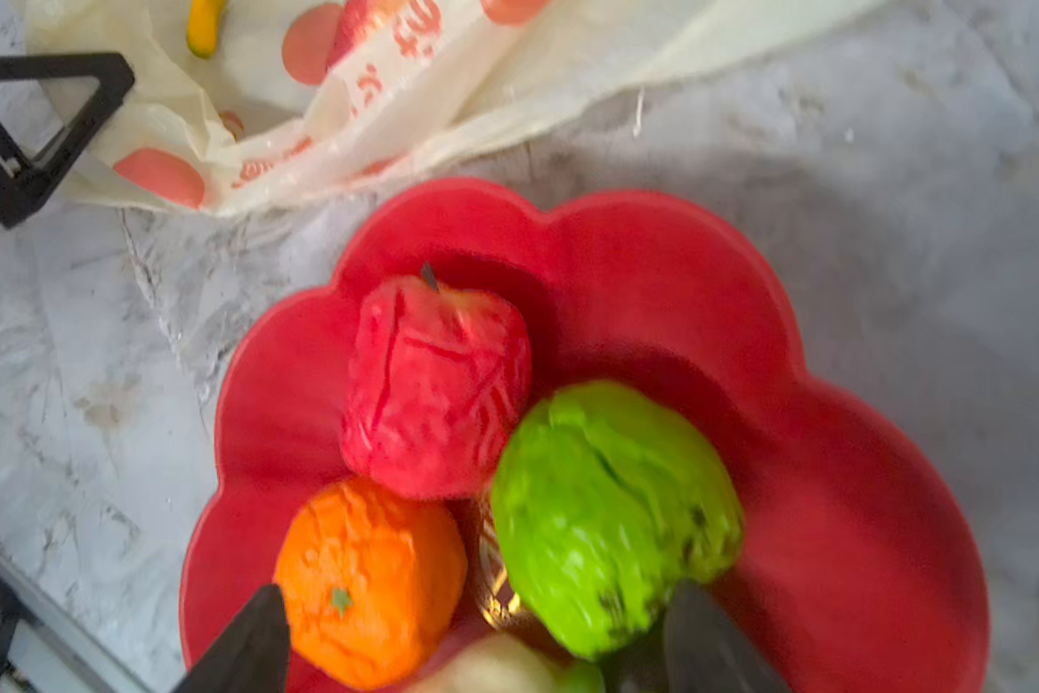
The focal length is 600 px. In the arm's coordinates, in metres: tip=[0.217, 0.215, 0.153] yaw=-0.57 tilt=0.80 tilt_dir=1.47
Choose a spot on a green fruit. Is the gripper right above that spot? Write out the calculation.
Green fruit: pixel (616, 511)
Spot straight below the gripper: (591, 543)
Error right in the image ≈ 0.007 m
Error up in the image ≈ 0.008 m
Image right, in the arm's axes = (cos(yaw), sin(yaw)) = (cos(-0.57), sin(-0.57)) = (0.842, -0.540)
Image up, in the arm's axes = (-sin(yaw), cos(yaw)) = (0.540, 0.842)
Move = error right × image right + error up × image up = 0.007 × (0.842, -0.540) + 0.008 × (0.540, 0.842) = (0.010, 0.003) m
Goal = tip + move = (0.217, 0.215) + (0.010, 0.003) = (0.227, 0.218) m
Length of the move = √(0.010² + 0.003²) = 0.010 m
Lined up (within 0.02 m)? 0.010 < 0.02, so yes
